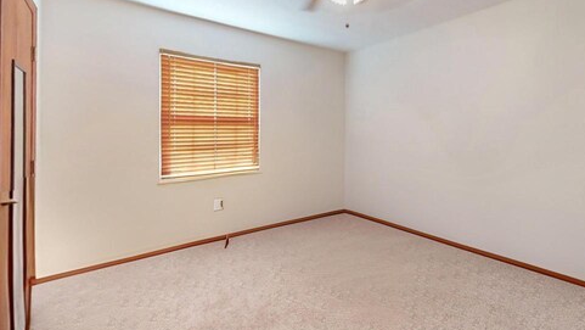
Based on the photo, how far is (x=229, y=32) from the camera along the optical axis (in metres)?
3.50

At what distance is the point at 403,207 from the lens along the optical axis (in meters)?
3.77

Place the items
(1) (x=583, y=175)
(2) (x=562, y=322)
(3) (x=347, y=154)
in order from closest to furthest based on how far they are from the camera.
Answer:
(2) (x=562, y=322) → (1) (x=583, y=175) → (3) (x=347, y=154)

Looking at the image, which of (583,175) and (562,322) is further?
(583,175)

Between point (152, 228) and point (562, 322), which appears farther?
point (152, 228)

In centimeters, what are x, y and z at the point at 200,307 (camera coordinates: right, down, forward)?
(-62, 99, 229)

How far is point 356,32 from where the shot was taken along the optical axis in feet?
11.4

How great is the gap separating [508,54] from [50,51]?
389 cm

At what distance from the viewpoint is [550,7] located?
2.28 meters

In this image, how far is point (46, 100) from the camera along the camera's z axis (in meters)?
2.72

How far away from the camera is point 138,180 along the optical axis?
3139 millimetres

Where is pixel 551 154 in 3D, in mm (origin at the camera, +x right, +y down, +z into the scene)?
(2203, -93, 2363)

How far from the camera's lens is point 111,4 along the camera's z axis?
289cm

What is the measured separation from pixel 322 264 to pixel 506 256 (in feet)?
5.77

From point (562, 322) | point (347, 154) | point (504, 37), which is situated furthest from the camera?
point (347, 154)

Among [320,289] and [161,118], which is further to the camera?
[161,118]

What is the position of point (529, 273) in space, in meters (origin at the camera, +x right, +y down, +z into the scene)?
(2.09, 0.95, 2.50)

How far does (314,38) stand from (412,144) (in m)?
1.78

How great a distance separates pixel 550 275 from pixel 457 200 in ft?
3.32

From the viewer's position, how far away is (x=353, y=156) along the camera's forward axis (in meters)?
4.48

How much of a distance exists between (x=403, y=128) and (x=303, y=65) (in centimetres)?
155

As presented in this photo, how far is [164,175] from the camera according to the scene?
3.30 m

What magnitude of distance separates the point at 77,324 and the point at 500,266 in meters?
3.31
